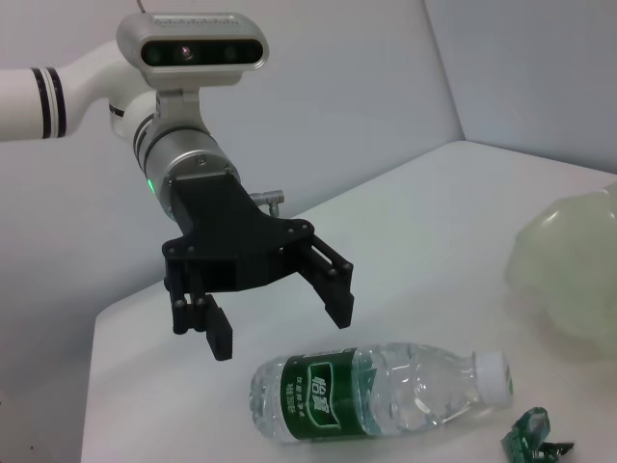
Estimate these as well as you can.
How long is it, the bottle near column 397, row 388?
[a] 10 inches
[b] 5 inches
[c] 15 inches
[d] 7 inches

[d] 7 inches

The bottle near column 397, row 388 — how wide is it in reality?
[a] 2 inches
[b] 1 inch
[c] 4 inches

[a] 2 inches

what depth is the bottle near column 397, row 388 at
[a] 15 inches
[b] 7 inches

[a] 15 inches

